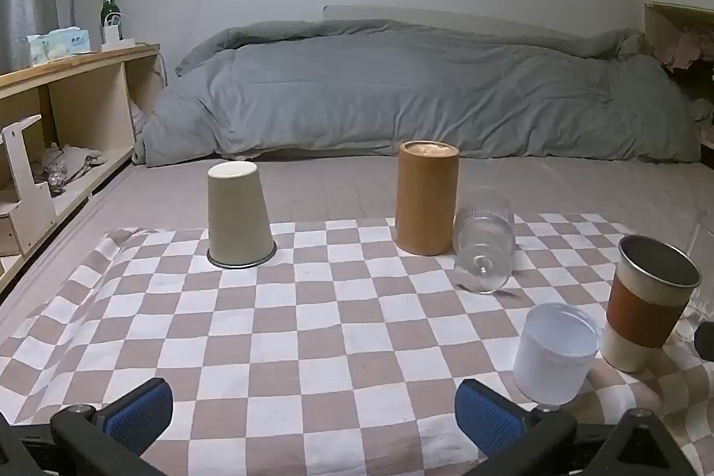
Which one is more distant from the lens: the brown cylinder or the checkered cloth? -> the brown cylinder
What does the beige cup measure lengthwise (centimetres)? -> 12.3 cm
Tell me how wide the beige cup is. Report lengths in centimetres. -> 6.8 cm
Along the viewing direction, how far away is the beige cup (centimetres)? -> 46.6 cm
